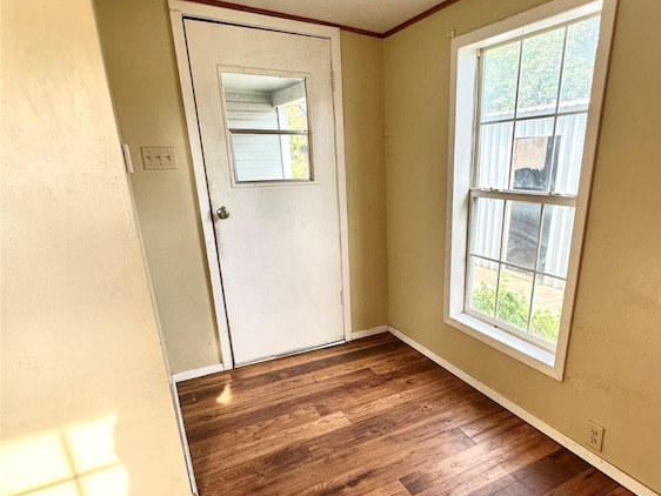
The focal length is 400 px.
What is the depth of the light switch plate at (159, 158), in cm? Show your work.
Endpoints: (141, 158), (176, 158)
Physical size ≈ 20.0 cm
Apparent size = 176 - 141 = 35 px
Distance = focal length × physical size / apparent size = 400 × 20.0 / 35 = 228.6 cm
